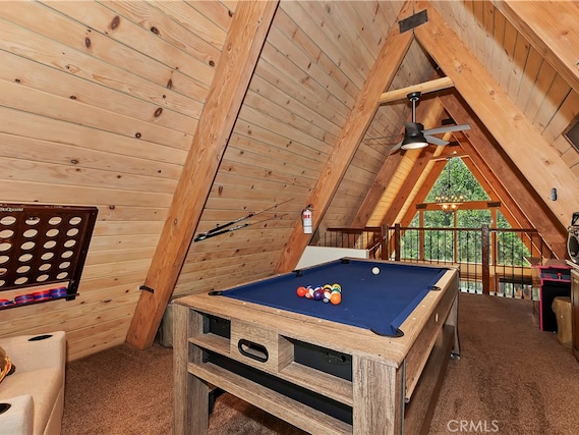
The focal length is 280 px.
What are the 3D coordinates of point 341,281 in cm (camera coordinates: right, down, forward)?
(38, 47, 203)

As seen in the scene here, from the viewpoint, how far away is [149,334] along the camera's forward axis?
265 cm

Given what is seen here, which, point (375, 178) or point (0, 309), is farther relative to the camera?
point (375, 178)

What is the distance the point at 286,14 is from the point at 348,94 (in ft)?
4.03

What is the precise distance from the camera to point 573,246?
2.19m

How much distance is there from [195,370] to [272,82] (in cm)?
208

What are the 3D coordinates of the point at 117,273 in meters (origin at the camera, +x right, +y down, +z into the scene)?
(-1.41, 0.46, 2.32)

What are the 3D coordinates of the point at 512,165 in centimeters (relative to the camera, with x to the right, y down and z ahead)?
(309, -72, 377)

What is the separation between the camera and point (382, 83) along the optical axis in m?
2.95

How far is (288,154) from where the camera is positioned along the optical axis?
2.90m

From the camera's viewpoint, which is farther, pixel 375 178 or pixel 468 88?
pixel 375 178

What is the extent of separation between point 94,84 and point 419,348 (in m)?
2.06

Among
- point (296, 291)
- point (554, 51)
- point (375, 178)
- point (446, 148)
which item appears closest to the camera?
point (554, 51)

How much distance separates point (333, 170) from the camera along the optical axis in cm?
340

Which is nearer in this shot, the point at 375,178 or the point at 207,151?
the point at 207,151

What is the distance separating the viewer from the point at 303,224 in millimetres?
3653

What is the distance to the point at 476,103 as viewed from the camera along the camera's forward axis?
252 centimetres

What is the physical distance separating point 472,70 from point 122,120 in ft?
9.48

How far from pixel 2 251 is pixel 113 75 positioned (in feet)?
3.98

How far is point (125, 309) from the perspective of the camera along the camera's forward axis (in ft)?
8.59

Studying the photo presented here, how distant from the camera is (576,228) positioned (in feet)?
6.92

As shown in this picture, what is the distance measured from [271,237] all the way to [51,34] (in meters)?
2.69

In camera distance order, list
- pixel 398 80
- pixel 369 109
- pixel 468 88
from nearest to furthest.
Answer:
pixel 468 88
pixel 369 109
pixel 398 80
